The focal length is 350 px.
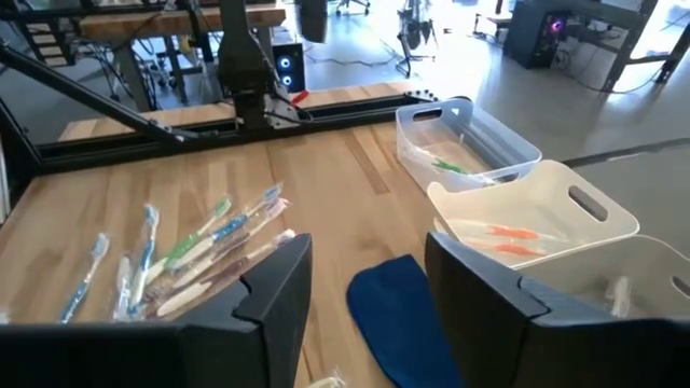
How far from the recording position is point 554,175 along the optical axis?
1.483 feet

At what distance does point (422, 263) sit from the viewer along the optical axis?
1.395 ft

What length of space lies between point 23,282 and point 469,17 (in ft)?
14.330

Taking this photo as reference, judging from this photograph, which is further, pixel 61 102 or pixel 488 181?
pixel 61 102

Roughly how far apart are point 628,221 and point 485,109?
7.797ft

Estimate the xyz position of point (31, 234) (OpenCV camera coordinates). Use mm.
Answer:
(-417, 59, 465)

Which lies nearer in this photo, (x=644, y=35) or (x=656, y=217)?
(x=656, y=217)

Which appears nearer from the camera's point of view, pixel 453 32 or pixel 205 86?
pixel 205 86

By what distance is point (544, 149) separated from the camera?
7.011 feet

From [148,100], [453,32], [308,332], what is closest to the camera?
[308,332]

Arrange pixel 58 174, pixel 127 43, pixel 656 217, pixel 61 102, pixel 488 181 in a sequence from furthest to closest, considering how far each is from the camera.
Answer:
pixel 61 102 > pixel 656 217 > pixel 127 43 > pixel 58 174 > pixel 488 181

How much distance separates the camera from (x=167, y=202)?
515 millimetres

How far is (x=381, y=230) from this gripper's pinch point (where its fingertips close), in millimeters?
364

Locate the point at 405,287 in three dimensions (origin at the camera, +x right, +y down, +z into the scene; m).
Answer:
(0.071, 0.109, 0.396)

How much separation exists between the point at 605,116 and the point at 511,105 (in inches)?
24.57

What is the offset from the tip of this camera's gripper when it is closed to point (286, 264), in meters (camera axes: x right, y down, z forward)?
(-0.024, -0.001, -0.028)

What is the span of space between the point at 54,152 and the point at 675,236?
88.88 inches

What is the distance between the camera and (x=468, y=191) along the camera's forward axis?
0.441 m

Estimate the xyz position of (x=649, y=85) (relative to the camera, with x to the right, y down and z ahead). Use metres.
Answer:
(2.479, -0.848, 2.808)

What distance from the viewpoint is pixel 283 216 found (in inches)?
19.32

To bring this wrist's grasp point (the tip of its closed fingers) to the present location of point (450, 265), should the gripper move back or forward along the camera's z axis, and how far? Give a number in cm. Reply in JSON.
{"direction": "back", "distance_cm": 2.3}

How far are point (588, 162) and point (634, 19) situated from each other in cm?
141.3

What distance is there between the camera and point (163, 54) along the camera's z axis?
104.81 inches

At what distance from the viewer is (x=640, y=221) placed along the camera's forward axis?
5.436 ft

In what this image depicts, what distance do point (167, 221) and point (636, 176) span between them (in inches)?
93.01

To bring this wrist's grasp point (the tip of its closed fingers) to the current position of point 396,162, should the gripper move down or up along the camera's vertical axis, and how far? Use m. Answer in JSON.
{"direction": "up", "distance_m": 0.066}

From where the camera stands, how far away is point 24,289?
39.7cm
